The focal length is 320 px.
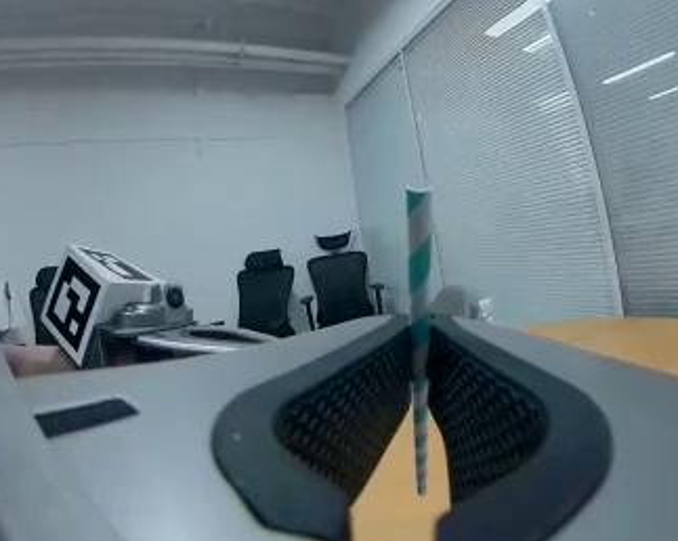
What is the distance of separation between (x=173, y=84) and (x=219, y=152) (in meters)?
0.812

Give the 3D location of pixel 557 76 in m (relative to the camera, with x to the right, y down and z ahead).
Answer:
(0.848, -0.734, 0.886)

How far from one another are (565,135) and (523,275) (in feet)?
2.309

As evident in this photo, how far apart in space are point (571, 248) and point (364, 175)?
1.997 meters

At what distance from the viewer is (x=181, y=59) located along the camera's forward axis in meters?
2.290

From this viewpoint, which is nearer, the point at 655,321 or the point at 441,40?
the point at 655,321

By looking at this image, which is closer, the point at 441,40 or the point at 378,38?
the point at 441,40

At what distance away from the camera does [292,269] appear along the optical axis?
9.123ft

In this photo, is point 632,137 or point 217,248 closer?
point 632,137

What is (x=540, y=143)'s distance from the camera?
3.515ft

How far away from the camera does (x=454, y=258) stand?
184.5cm

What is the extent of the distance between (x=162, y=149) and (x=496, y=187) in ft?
9.182

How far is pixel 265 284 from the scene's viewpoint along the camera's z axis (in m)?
2.806

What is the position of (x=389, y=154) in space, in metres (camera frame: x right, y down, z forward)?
(0.359, -0.868, 2.278)

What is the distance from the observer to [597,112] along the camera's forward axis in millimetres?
790

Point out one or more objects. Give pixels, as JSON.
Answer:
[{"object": "teal-and-white striped straw", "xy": [416, 258]}]

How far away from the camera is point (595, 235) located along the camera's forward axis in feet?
3.177

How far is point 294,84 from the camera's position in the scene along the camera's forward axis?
9.489 ft
